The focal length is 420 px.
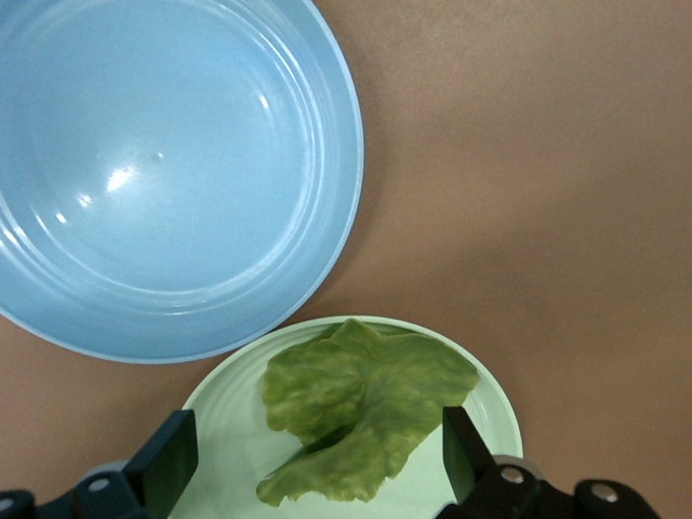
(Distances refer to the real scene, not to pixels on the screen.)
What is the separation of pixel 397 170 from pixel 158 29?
13.1 centimetres

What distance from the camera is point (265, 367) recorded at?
0.751 feet

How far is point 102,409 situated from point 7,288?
8.5 cm

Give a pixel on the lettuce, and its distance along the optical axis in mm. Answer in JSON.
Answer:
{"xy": [362, 406], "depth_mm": 234}

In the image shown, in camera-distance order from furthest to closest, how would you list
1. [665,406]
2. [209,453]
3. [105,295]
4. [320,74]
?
[665,406]
[209,453]
[105,295]
[320,74]

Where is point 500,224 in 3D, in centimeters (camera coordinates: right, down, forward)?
(8.4, -2.0, 23.0)

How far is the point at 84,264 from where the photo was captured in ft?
0.690

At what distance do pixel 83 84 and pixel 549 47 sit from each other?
23.0 cm

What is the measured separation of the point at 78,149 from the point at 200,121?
6.1cm

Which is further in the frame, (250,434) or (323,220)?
(250,434)

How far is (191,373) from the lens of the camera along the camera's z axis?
236 millimetres

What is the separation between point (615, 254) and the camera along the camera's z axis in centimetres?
23.9

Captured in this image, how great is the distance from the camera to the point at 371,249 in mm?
228

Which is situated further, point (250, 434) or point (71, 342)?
point (250, 434)

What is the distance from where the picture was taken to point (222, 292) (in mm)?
218

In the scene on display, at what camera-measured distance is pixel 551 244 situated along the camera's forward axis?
23.5cm

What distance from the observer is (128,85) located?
0.197 m

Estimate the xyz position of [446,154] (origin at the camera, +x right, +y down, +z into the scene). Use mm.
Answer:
(51, -56, 220)
